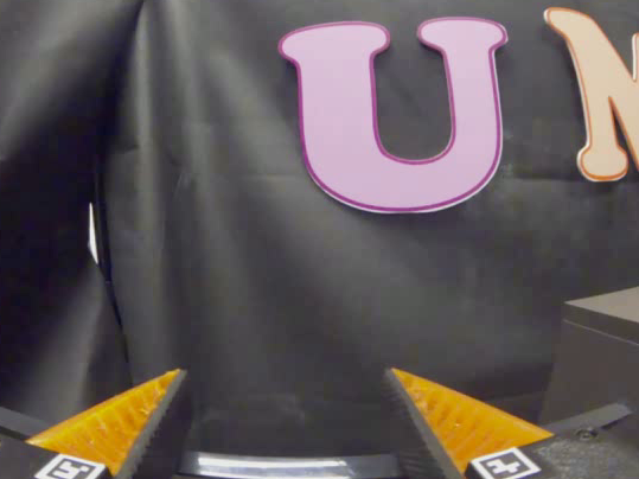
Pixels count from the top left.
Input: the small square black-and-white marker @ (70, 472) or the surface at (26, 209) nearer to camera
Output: the small square black-and-white marker @ (70, 472)
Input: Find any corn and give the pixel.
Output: I can't spot any corn.
